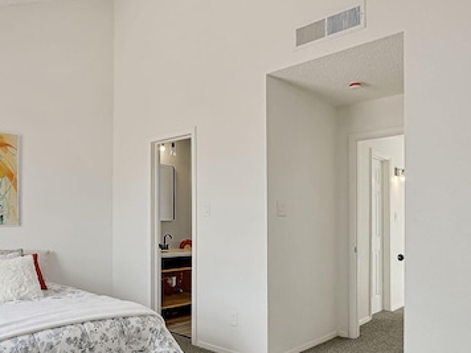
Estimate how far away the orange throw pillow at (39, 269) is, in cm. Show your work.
Edges: (34, 253), (44, 290)
Actual size ≈ 35.1 cm
Size in pixels = √((44 - 34)² + (290 - 253)²) = 38 px
Focal length ≈ 440 px
Depth = focal length × actual size / size in pixels = 440 × 35.1 / 38 = 406.4 cm
